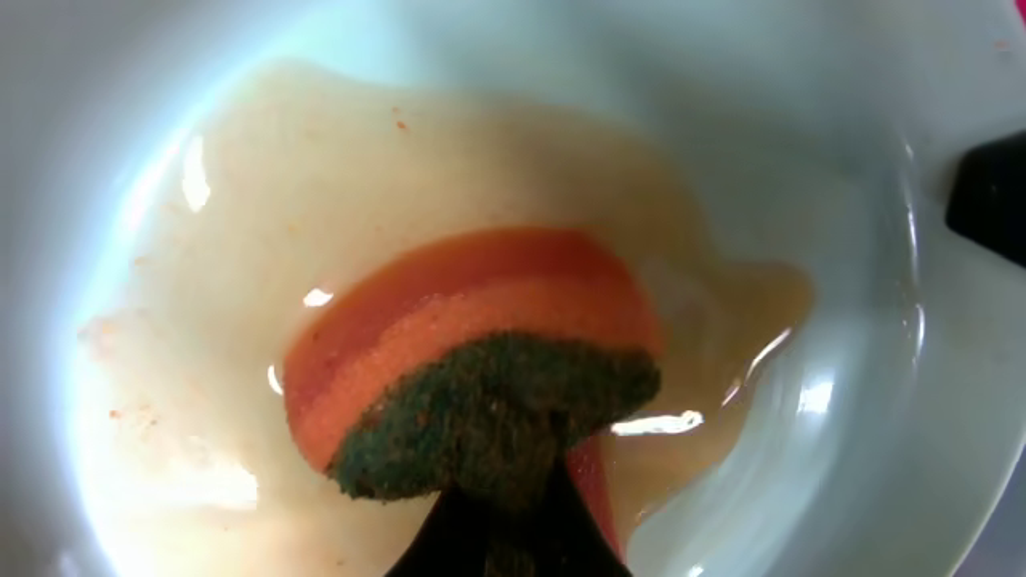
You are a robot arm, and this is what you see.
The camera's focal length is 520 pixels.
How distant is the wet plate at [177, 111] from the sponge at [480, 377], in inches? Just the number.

2.4

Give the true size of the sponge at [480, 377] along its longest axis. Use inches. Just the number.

2.5

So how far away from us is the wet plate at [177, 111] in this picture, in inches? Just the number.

2.8

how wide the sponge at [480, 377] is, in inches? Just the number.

1.7

